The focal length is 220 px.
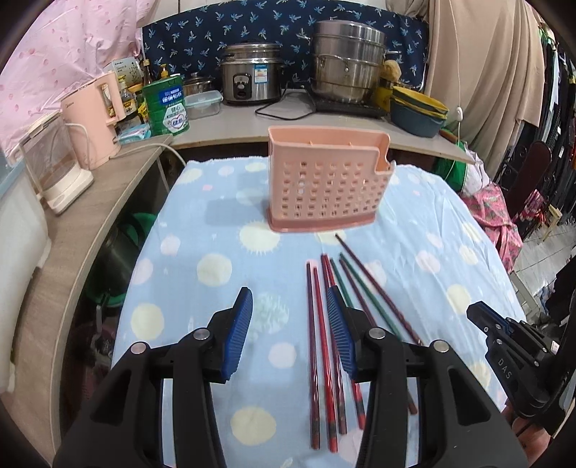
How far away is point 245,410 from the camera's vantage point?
174mm

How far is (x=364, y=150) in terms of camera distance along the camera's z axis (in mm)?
252

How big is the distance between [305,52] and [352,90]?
0.432m

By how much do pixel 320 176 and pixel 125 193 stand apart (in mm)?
365

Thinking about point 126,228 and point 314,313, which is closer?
point 314,313

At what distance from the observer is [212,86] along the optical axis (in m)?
0.803

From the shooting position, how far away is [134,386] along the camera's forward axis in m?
0.043

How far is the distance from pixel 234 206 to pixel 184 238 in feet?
0.339

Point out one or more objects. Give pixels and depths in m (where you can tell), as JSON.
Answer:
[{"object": "counter", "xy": [230, 126], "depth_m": 0.601}, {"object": "pale blue cloth", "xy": [202, 223], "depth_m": 0.340}, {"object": "pink kettle", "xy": [95, 119]}, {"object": "steel steamer pot", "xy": [346, 61], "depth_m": 0.551}, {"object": "rice cooker", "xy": [250, 74], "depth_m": 0.643}, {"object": "pink perforated utensil holder", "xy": [324, 184], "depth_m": 0.286}]

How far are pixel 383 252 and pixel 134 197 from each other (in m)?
0.735

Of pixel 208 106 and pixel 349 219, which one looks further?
pixel 208 106

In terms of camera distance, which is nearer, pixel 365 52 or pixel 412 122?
pixel 365 52

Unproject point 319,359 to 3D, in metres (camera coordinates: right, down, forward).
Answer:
(0.034, 0.141, 0.217)

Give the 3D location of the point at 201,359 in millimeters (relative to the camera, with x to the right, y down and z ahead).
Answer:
(-30, 43, 63)

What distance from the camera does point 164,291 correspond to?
25.8 cm

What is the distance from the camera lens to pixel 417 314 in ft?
0.823

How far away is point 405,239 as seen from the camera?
34.3 cm

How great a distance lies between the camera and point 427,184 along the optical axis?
0.482 metres
